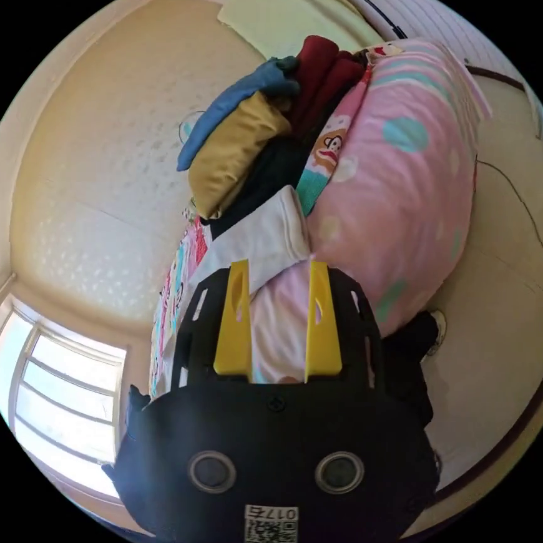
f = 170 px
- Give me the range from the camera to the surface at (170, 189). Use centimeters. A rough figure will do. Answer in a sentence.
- The range from the camera to the surface at (170, 189) is 136 cm.
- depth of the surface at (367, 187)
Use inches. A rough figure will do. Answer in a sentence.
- From where the picture was taken, the surface at (367, 187) is about 6 in away.
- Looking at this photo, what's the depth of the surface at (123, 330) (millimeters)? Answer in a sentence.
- The camera is separated from the surface at (123, 330) by 1690 mm.
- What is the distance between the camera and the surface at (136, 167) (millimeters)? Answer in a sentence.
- The camera sees the surface at (136, 167) at a depth of 1139 mm.
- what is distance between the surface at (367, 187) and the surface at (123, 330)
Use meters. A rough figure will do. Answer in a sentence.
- Between the surface at (367, 187) and the surface at (123, 330), the distance is 2.64 m.
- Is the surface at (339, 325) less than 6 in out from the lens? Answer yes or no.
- yes
